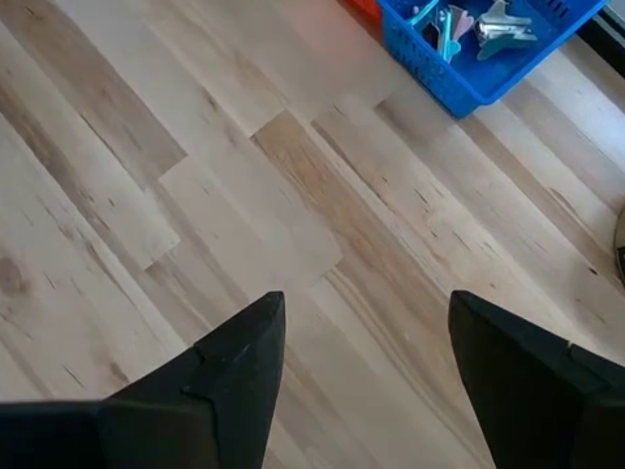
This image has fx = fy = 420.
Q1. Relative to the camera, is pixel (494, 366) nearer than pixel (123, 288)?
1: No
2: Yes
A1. 2

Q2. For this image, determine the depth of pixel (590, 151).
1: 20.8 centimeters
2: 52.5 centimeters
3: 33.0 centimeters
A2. 3

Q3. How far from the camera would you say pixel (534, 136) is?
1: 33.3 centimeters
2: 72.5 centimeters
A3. 1

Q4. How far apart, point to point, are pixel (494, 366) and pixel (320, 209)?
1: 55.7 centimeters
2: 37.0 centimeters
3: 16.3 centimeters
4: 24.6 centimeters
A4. 4

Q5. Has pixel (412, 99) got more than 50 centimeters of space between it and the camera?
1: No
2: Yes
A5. 1

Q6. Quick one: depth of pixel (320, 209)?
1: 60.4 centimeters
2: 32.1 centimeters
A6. 2

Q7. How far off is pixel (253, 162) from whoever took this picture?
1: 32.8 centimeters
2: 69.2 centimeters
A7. 1

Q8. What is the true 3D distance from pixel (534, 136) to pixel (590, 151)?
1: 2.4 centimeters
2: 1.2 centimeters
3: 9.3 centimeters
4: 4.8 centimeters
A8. 4

